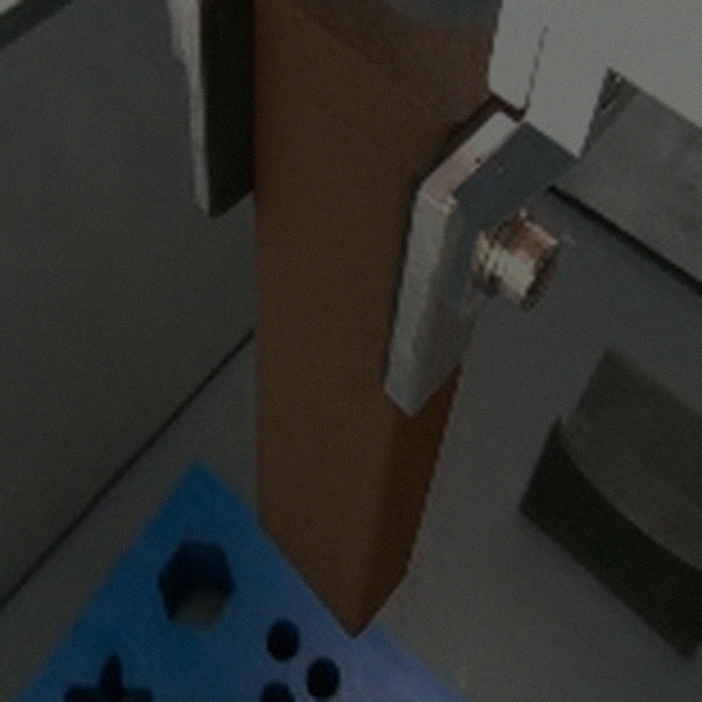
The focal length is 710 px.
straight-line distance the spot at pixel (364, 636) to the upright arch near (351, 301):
0.256 m.
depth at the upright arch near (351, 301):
0.154 m.
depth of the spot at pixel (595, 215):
0.623 m.
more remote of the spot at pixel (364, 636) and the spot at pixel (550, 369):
The spot at pixel (550, 369).
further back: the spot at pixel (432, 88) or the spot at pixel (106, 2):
The spot at pixel (106, 2).
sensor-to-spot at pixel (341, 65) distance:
0.127 m.
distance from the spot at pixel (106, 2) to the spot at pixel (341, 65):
0.394 m.
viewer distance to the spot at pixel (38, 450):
0.428 m.
